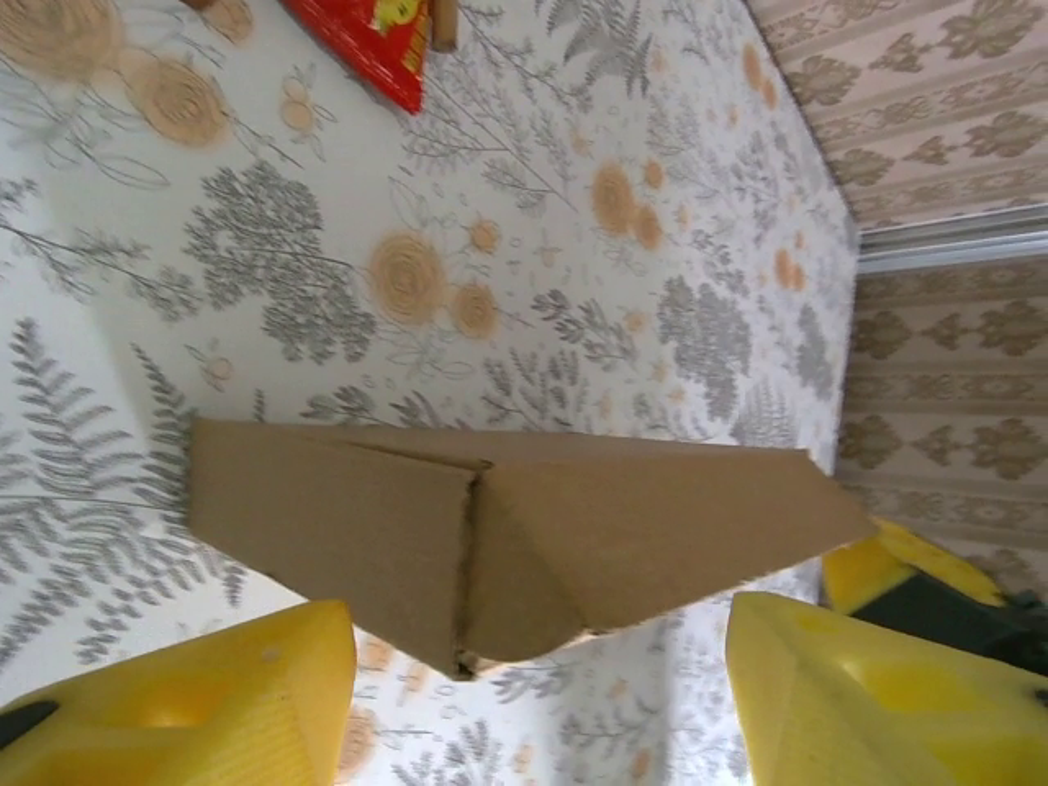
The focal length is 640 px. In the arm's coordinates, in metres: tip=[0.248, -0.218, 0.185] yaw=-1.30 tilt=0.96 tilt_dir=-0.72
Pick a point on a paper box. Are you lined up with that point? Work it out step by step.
Paper box: pixel (482, 549)
Going straight down, the gripper lands at: (135, 511)
Gap right in the image ≈ 0.018 m
Gap up in the image ≈ 0.004 m
Image right, in the arm's axes = (cos(yaw), sin(yaw)) = (cos(-1.30), sin(-1.30)) = (0.267, -0.964)
Image up, in the arm's axes = (-sin(yaw), cos(yaw)) = (0.964, 0.267)
Move = gap right · image right + gap up · image up = 0.018 · (0.267, -0.964) + 0.004 · (0.964, 0.267) = (0.009, -0.016) m
New position = tip + move = (0.248, -0.218) + (0.009, -0.016) = (0.257, -0.234) m
Length of the move = √(0.009² + (-0.016)²) = 0.018 m
Lined up (within 0.02 m)? 0.018 < 0.02, so yes
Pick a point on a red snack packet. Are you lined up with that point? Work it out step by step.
Red snack packet: pixel (380, 36)
Going straight down, the gripper lands at: (135, 511)
Gap right in the image ≈ 0.080 m
Gap up in the image ≈ 0.179 m
Image right, in the arm's axes = (cos(yaw), sin(yaw)) = (cos(-1.30), sin(-1.30)) = (0.267, -0.964)
Image up, in the arm's axes = (-sin(yaw), cos(yaw)) = (0.964, 0.267)
Move = gap right · image right + gap up · image up = 0.080 · (0.267, -0.964) + 0.179 · (0.964, 0.267) = (0.194, -0.029) m
New position = tip + move = (0.248, -0.218) + (0.194, -0.029) = (0.442, -0.247) m
Length of the move = √(0.194² + (-0.029)²) = 0.196 m
Lined up (within 0.02 m)? 0.196 ≥ 0.02, so no
